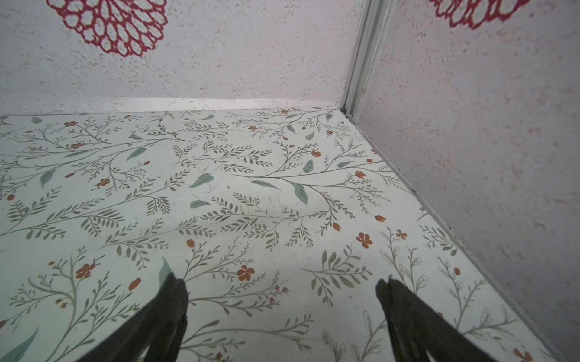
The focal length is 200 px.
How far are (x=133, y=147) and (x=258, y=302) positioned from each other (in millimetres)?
284

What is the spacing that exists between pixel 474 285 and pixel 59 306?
35.5 cm

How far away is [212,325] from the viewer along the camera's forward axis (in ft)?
0.51

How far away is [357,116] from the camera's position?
489 millimetres

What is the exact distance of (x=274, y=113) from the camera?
41.8 cm

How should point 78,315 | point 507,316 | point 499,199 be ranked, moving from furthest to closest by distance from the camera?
point 499,199, point 507,316, point 78,315

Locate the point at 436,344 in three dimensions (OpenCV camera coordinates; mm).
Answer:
(47, 50, 64)

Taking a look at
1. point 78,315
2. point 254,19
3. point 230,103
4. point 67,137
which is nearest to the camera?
point 78,315

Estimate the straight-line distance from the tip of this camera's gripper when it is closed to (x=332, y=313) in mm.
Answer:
99

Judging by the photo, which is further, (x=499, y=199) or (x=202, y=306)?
(x=499, y=199)

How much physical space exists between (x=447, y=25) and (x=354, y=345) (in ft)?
1.25

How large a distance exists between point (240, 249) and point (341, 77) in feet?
1.42

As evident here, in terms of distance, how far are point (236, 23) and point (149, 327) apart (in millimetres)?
439

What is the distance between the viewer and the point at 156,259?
18.8 centimetres

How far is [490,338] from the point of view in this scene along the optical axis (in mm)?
162

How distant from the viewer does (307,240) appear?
214 millimetres

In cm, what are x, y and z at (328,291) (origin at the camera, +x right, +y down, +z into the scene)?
(3.6, 9.6, 17.9)

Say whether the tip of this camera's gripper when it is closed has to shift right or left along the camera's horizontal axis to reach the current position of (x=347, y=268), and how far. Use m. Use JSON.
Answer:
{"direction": "right", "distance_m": 0.058}

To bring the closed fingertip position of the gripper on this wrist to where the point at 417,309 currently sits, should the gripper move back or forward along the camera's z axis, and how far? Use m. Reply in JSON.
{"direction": "back", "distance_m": 0.020}

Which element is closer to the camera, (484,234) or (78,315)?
(78,315)

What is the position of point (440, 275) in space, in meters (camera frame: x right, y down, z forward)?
(0.147, 0.091, 0.196)

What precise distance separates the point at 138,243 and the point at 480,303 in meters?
0.32

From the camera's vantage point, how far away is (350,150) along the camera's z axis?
34.1 cm

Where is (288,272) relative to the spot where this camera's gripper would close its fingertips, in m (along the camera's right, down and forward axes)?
(0.002, 0.034, 0.094)

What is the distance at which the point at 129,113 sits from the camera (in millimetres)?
375

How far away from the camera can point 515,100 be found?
0.718ft
